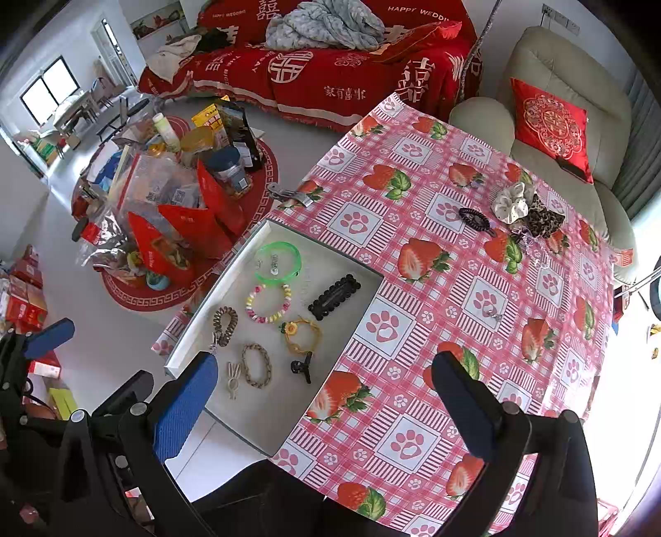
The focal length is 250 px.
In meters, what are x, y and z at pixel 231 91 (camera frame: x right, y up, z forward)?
(-0.626, 1.298, 1.285)

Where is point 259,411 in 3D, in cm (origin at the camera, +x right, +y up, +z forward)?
(-9.1, -18.1, 31.6)

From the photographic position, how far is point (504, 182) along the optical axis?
1.433ft

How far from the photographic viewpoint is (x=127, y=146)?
57.4cm

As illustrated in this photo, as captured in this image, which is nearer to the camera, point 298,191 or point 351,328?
point 351,328

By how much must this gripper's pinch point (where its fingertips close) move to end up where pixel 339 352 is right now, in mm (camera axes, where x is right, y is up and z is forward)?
(20, -60, 211)

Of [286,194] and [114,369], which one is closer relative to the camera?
[286,194]

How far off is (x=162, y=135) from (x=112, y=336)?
100.5 centimetres

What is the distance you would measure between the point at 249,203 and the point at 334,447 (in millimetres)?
664

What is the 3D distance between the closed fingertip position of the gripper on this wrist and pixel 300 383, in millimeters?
226

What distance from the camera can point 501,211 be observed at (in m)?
0.392

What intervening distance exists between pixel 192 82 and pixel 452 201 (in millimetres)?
2124

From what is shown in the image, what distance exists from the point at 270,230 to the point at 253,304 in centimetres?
12.8

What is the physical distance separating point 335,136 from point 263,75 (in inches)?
23.14

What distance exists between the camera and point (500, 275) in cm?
36.3

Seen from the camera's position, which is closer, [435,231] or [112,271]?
[435,231]

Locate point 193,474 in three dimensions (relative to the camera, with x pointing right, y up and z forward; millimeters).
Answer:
(-542, -798, 724)

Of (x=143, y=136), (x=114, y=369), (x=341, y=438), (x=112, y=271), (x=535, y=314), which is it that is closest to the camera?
(x=341, y=438)

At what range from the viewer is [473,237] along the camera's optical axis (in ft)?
1.287

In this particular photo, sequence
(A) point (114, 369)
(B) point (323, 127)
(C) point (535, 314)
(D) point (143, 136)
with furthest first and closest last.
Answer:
(B) point (323, 127)
(A) point (114, 369)
(D) point (143, 136)
(C) point (535, 314)

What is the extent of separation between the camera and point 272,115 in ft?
4.547

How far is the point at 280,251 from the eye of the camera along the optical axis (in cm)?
40.4

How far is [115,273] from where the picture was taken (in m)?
0.537

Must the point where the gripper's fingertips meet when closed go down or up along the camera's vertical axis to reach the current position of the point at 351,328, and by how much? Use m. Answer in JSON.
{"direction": "down", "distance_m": 0.028}

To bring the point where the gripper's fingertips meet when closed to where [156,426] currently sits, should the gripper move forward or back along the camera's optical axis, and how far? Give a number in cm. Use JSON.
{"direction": "back", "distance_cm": 7.0}

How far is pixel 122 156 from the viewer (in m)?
0.573

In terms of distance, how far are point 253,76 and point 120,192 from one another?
3.628 feet
